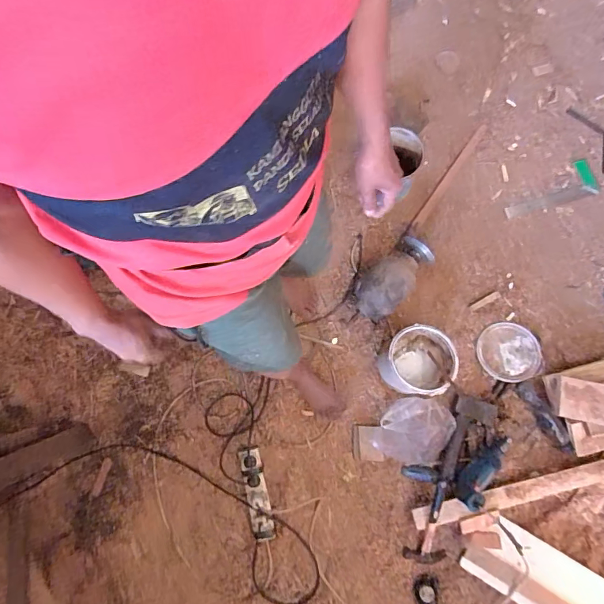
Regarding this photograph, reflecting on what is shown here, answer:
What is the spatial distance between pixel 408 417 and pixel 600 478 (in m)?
0.565

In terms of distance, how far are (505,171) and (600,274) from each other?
46.3 cm

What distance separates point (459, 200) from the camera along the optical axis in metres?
1.543

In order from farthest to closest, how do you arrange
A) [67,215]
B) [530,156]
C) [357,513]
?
[530,156] > [357,513] > [67,215]

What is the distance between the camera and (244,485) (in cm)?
132.2

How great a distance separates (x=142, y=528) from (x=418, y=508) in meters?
0.839

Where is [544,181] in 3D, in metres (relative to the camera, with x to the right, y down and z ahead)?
(0.865, -0.439, 1.567)

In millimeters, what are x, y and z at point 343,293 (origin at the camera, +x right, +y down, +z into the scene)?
(134, -36, 1454)

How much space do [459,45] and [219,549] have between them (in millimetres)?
1985

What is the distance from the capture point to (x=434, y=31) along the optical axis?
1709 millimetres

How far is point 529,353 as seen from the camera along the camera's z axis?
1.414 m

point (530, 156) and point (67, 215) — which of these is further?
point (530, 156)

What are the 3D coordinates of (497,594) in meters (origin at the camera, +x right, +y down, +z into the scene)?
(0.544, 0.816, 1.315)

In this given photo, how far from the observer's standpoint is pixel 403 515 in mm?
1351

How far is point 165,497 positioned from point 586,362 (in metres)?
1.367

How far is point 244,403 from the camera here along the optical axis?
138.6cm

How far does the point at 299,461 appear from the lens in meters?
1.366

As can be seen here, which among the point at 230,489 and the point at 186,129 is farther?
the point at 230,489

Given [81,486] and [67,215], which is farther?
[81,486]

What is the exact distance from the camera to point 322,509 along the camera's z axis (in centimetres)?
134.5

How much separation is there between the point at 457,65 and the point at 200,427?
1624mm

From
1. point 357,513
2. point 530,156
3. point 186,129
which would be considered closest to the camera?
point 186,129

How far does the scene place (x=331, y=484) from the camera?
4.446ft
